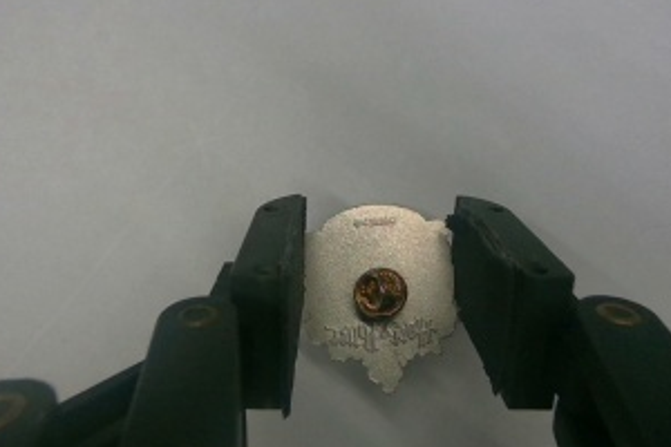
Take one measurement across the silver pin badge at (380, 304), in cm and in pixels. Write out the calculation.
Actual span ≈ 3.5 cm
Edge pixels: (380, 206), (380, 383)
Apparent span = 383 - 206 = 177 px
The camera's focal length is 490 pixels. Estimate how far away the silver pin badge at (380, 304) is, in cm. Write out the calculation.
Depth = focal length · actual span / apparent span = 490 · 3.5 / 177 = 9.7 cm
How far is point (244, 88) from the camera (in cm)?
14.3
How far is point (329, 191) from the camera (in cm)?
13.8
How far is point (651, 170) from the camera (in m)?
0.135
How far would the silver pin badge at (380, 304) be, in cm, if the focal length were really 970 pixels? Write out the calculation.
Depth = focal length · actual span / apparent span = 970 · 3.5 / 177 = 19.2 cm
